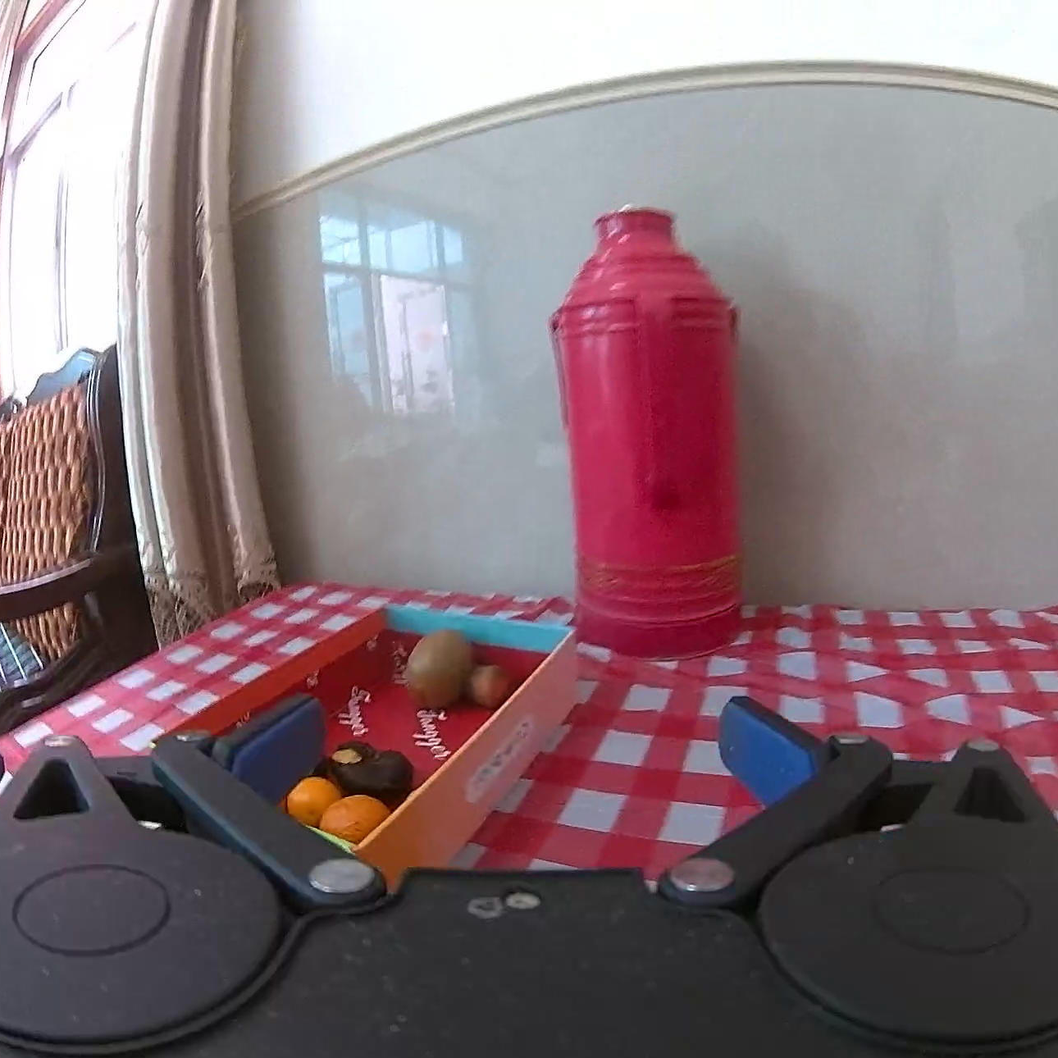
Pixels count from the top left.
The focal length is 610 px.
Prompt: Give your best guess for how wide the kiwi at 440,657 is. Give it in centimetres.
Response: Close to 4.5 centimetres.

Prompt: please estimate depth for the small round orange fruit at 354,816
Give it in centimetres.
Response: Approximately 25.7 centimetres.

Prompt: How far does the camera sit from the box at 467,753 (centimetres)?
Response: Approximately 28.4 centimetres.

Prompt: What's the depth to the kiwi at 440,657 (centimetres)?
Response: 41.6 centimetres or so.

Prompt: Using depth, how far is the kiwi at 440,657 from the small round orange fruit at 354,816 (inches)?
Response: Somewhere around 6.6 inches.

